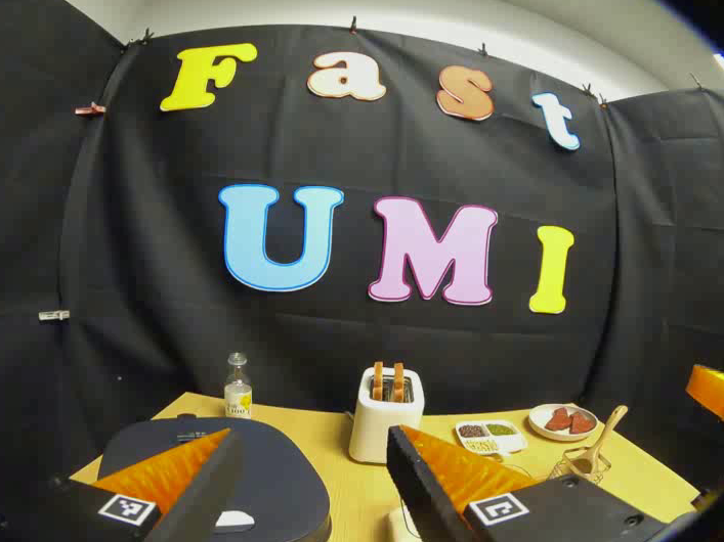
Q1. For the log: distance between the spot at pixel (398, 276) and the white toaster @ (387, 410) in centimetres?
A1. 39.9cm

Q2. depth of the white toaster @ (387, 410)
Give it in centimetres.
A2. 51.9cm

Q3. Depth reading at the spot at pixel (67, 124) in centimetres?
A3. 57.5cm

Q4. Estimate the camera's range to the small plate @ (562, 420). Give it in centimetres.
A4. 63.8cm

